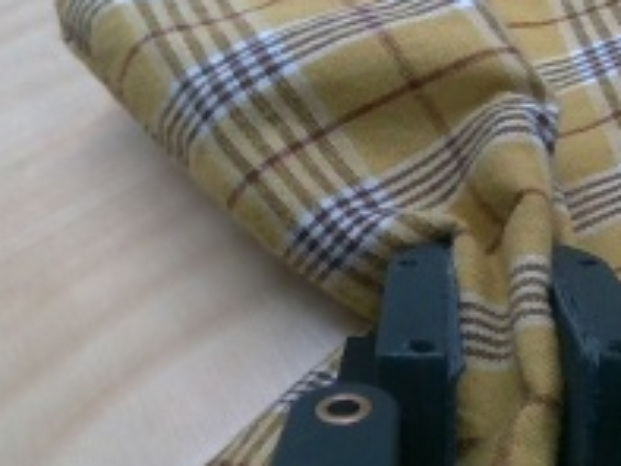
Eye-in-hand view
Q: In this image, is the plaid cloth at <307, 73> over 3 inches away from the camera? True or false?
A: True
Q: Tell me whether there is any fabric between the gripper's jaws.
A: Yes, there is fabric bunched between the jaws.
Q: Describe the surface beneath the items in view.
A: It is a pale, light-coloured surface with a wood-like grain.
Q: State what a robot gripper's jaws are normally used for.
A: They are normally used for grasping and holding objects.
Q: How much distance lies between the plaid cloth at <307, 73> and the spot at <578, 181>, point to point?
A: 1.9 inches
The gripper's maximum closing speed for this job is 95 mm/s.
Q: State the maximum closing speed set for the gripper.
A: The maximum closing speed is 95 mm/s.
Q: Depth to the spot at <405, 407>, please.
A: 2.9 inches
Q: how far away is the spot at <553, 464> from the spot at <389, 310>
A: 1.1 inches
